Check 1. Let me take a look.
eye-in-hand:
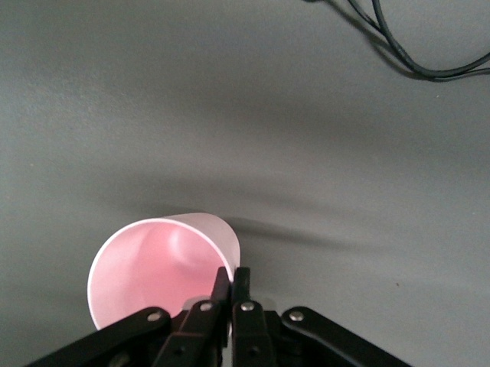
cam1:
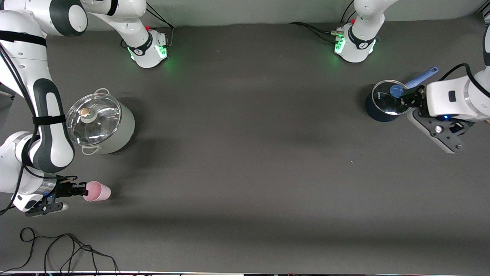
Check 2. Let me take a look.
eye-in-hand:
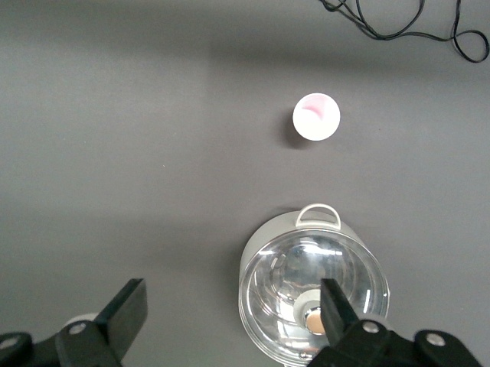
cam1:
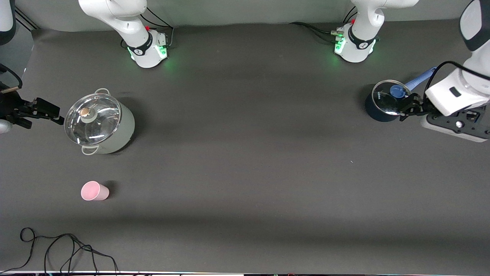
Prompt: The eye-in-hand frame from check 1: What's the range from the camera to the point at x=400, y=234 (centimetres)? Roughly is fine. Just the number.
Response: 24

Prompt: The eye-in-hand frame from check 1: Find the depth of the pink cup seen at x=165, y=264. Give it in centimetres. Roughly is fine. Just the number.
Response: 21

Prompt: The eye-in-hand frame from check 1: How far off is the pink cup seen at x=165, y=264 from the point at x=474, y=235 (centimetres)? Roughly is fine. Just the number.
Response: 24

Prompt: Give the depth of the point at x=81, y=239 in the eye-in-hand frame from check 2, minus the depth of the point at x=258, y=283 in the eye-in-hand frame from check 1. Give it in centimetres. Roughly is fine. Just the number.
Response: 36

